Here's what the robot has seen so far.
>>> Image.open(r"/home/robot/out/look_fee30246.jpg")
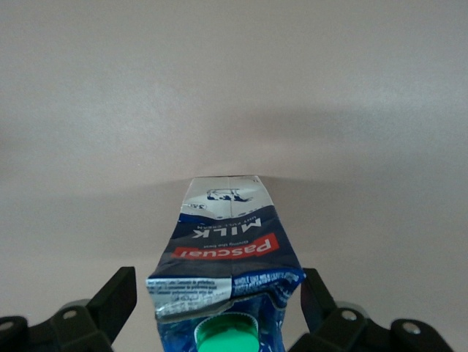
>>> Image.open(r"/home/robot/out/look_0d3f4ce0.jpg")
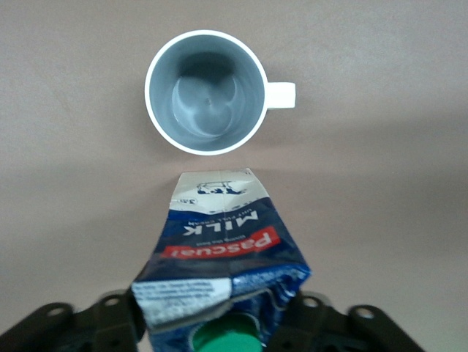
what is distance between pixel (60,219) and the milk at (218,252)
0.239m
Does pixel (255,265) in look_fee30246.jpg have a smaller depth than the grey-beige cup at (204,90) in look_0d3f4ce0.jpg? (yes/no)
yes
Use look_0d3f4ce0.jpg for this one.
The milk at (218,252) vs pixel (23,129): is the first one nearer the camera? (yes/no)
yes
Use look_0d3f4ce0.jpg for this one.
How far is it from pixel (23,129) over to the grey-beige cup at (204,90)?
0.177m
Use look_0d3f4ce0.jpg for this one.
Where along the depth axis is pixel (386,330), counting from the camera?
0.094m
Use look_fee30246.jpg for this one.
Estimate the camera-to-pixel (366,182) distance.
0.310m
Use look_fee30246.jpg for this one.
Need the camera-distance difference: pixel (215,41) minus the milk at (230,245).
0.134m
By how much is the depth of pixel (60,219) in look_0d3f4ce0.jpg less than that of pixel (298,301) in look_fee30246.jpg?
0.047m
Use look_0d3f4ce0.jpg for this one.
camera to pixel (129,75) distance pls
0.266m
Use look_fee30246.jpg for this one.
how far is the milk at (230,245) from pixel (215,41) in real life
0.216m
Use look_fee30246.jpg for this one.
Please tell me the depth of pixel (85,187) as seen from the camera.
0.301m
